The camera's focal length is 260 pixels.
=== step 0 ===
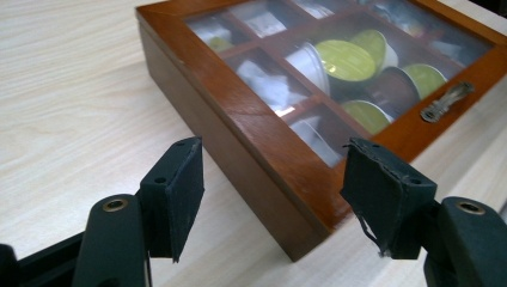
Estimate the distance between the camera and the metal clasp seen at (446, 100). 16.0 centimetres.
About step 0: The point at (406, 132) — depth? 14.4 centimetres.
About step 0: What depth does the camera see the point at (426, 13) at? 25.1 centimetres.
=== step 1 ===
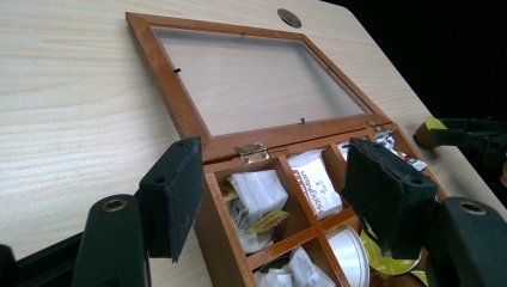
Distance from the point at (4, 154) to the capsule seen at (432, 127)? 50.1 centimetres.
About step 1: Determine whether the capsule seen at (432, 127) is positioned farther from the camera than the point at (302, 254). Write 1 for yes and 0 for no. 1
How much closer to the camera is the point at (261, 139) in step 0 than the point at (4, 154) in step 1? 3.3 centimetres.
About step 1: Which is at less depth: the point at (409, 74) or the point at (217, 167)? The point at (217, 167).
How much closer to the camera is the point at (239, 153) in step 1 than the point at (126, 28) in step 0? 7.7 centimetres.
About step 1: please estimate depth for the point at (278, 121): 29.9 centimetres.
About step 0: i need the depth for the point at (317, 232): 11.8 centimetres.
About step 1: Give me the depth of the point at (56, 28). 22.9 centimetres.
